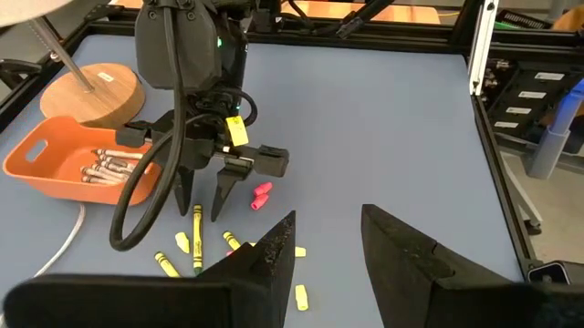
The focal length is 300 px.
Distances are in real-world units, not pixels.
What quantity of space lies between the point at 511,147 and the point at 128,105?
106.6 cm

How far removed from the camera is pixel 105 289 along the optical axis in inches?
1.39

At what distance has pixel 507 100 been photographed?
0.588 m

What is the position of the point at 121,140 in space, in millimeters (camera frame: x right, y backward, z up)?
(-180, -305, 27)

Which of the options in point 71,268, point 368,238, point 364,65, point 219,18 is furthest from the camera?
point 364,65

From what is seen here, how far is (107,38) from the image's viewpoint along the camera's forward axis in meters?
0.586

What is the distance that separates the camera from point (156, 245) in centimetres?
34.2

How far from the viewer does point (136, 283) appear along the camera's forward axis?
0.035 meters

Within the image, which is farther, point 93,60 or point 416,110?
point 93,60

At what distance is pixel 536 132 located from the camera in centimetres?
82.2

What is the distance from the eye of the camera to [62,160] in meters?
0.384

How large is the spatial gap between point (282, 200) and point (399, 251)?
30.3 cm

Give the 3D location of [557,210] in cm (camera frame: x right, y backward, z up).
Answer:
(108.3, -120.7, -18.2)

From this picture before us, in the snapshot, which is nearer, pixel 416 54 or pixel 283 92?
pixel 283 92

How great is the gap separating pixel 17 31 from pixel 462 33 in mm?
2886

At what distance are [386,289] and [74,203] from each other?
1.390 feet

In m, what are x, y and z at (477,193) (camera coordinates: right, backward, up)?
(0.234, -0.376, -0.034)

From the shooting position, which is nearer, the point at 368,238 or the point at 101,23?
the point at 368,238

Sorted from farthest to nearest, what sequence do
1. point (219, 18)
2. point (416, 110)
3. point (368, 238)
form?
point (416, 110), point (219, 18), point (368, 238)

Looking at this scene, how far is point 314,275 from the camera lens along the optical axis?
320mm

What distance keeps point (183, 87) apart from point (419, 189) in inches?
12.02

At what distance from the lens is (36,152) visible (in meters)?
0.364

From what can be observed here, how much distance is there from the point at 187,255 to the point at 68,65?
32.2cm
